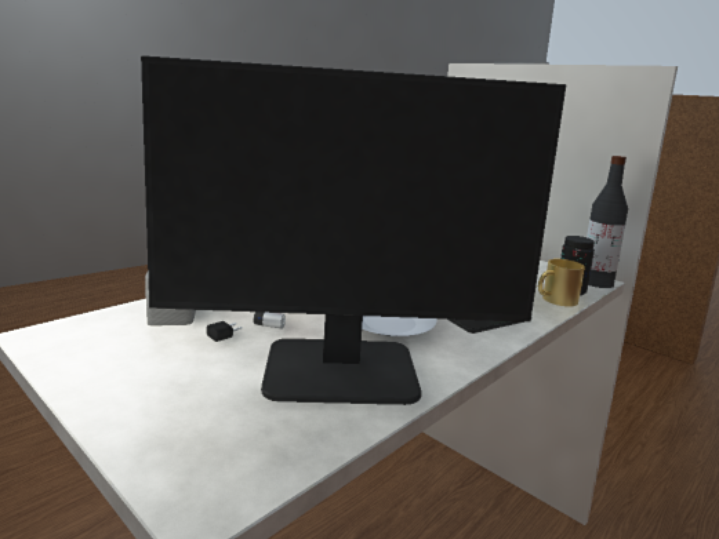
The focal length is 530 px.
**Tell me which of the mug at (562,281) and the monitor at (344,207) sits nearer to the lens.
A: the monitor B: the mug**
A: the monitor

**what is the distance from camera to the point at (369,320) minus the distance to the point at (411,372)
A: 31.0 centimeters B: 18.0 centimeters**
B: 18.0 centimeters

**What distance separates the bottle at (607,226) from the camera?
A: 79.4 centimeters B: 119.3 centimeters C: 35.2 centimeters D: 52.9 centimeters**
B: 119.3 centimeters

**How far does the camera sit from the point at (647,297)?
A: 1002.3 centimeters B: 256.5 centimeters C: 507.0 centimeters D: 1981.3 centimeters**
B: 256.5 centimeters

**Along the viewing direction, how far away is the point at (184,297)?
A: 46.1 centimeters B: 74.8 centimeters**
B: 74.8 centimeters

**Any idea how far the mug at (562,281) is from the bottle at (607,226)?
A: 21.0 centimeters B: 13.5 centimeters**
A: 21.0 centimeters

